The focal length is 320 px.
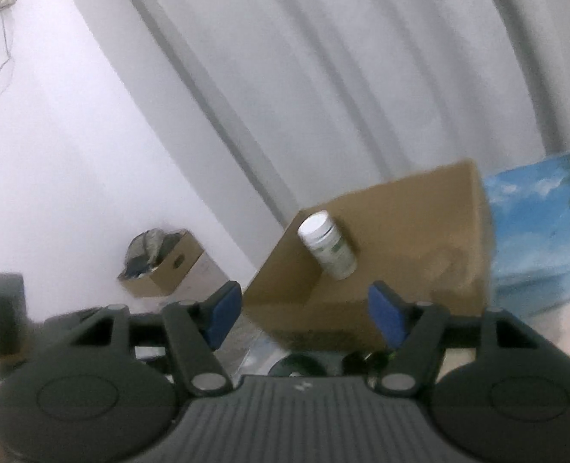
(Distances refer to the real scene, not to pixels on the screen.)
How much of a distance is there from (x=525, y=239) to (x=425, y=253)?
0.518ft

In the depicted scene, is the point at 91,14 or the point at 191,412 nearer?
the point at 191,412

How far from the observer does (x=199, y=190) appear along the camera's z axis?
1247 mm

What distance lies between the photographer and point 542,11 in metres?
0.48

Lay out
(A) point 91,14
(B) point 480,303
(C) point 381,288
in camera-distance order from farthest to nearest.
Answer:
(A) point 91,14 → (B) point 480,303 → (C) point 381,288

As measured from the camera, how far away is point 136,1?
105.3 cm

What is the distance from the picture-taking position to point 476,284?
22.9cm

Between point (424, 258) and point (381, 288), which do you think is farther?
point (424, 258)

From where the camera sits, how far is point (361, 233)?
1.744 ft

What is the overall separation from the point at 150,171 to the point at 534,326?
4.491 feet

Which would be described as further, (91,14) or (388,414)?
(91,14)

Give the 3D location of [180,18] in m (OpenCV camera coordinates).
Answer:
(-0.446, -0.864, 1.054)

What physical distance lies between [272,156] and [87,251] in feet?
3.41

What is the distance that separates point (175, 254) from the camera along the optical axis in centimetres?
134.4

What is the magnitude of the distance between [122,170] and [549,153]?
174.2 centimetres

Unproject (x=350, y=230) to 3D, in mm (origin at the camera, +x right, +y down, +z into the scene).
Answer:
(112, -2, 539)

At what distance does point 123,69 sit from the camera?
1020 millimetres

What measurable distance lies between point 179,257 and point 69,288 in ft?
2.04

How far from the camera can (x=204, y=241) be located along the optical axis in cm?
143.4

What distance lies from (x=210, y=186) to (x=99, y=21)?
2.885 feet

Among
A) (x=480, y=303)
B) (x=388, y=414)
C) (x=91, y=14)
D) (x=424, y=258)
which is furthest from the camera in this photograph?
(x=91, y=14)

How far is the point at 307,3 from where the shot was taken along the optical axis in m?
0.88

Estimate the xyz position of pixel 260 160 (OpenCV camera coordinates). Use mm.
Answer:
(-112, -317, 1417)
